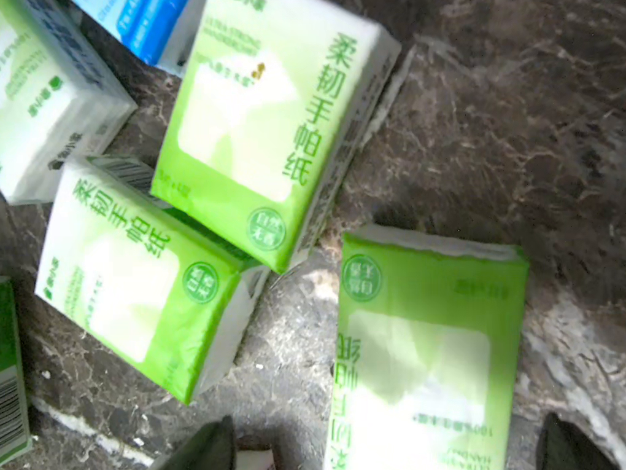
Of the two, the spot at pixel (212, 292) and the spot at pixel (265, 406), the farther is the spot at pixel (265, 406).
The spot at pixel (423, 126) and the spot at pixel (37, 19) differ in depth, and the closer of them is the spot at pixel (423, 126).
The camera sees the spot at pixel (598, 230) at a depth of 11.4 centimeters.
The range from the camera to the spot at pixel (565, 78) is 11.0 centimeters.
The camera sees the spot at pixel (81, 352) at a depth of 20.9 centimeters.
